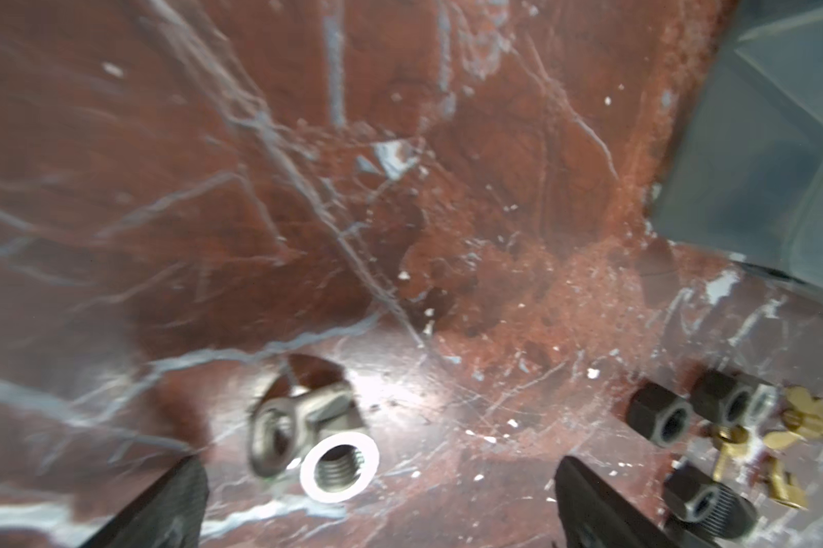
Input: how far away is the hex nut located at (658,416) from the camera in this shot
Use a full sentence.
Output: The hex nut located at (658,416) has a depth from the camera of 0.153 meters.
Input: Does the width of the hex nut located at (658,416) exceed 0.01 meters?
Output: Yes
